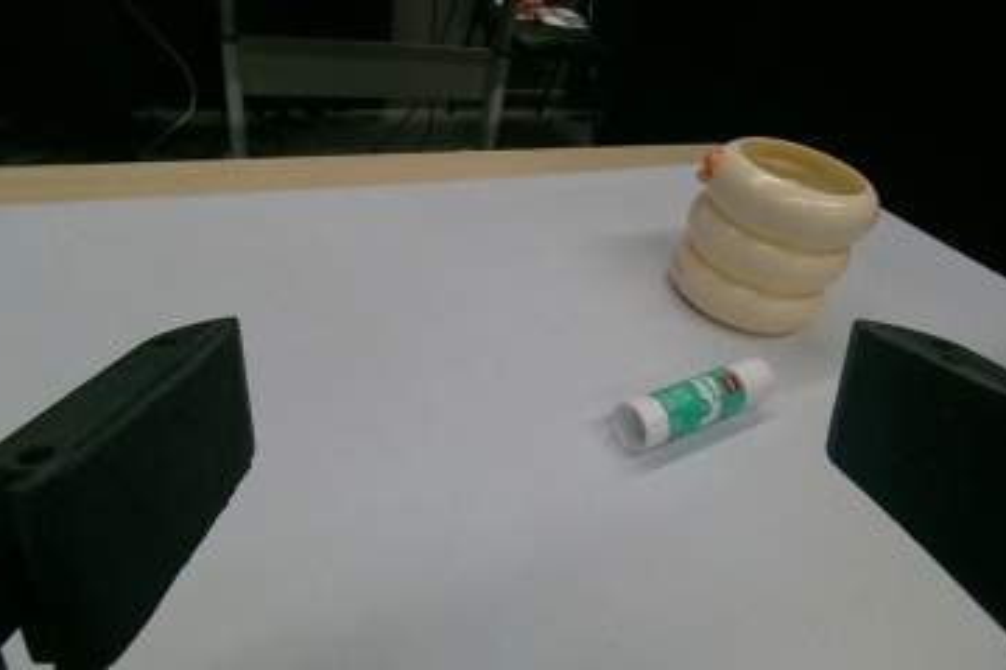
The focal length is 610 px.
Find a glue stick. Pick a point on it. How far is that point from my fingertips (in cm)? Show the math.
Where the fingertips would meet: pixel (554, 346), depth ≈ 11.2 cm
Glue stick: pixel (663, 414), depth ≈ 28.8 cm
Forward = object depth - fingertip depth = 28.8 - 11.2 = 17.6 cm
Right of the fingertips ≈ 6.8 cm
Down from the fingertips ≈ 3.6 cm
Total distance = √(forward² + right² + down²) = √(17.6² + 6.8² + 3.6²) = 19.2 cm
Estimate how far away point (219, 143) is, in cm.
177.7
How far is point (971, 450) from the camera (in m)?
0.073
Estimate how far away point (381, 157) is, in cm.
54.0
